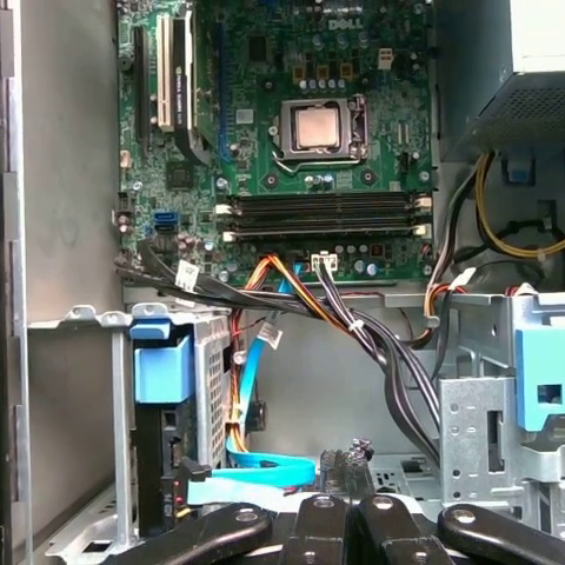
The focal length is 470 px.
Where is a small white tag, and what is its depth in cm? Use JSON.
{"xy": [270, 334], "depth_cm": 32.5}
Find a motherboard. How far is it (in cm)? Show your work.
Position in the image: (277, 132)
Edge pixels: (120, 142), (430, 142)
Apparent size = 430 - 120 = 310 px
Actual size ≈ 24.3 cm
Depth = focal length × actual size / apparent size = 470 × 24.3 / 310 = 36.8 cm
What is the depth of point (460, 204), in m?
0.353
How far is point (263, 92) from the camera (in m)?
0.365
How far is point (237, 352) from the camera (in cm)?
30.2
